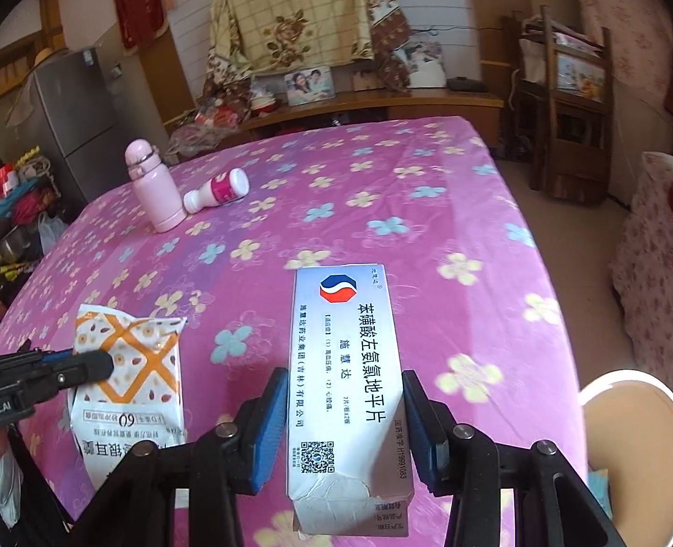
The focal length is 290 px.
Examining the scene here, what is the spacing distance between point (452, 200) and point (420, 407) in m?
0.296

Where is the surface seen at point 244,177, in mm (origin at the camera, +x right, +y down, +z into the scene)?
(-149, -157, 442)

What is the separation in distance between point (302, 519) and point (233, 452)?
37 mm

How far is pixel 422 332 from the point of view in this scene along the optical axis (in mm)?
202

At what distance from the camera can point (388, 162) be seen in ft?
1.445

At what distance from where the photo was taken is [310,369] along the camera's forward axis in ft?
0.356

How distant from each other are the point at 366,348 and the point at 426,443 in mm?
49

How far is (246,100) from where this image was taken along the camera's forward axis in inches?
52.32

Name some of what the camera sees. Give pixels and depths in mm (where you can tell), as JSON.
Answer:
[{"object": "wooden shelf", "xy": [564, 106]}, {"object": "round beige stool", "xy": [635, 428]}, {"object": "wrapper", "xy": [132, 357], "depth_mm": 140}, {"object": "white medicine box", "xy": [346, 367], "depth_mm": 108}, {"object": "floral-covered sofa", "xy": [668, 272]}]

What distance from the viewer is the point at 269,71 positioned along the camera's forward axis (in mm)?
1311

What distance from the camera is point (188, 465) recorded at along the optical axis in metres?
0.061

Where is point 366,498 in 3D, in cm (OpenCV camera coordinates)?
(0.9, 7.3, 7.3)

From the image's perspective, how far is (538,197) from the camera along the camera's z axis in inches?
41.67

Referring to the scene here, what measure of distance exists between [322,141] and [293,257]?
1.335ft

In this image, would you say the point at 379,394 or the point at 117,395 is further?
the point at 117,395

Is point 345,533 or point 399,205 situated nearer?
point 345,533

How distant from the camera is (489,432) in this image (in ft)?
0.454

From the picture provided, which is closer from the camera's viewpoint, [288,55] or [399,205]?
[399,205]
